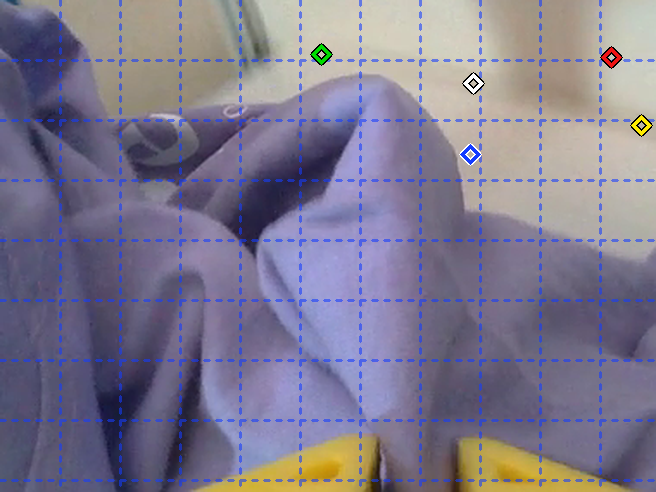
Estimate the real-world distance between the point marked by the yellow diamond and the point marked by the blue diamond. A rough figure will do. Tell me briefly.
Around 0.15 m, point to point.
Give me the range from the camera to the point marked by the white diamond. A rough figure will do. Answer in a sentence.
That's 0.68 m.
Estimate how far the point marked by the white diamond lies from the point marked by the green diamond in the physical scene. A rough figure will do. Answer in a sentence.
It's about 0.22 m.
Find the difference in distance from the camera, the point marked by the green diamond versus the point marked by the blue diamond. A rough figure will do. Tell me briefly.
0.22 m more distance.
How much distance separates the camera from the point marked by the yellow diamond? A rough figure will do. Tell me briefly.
Somewhere near 0.56 m.
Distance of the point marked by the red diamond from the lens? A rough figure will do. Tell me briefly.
0.55 m, roughly.
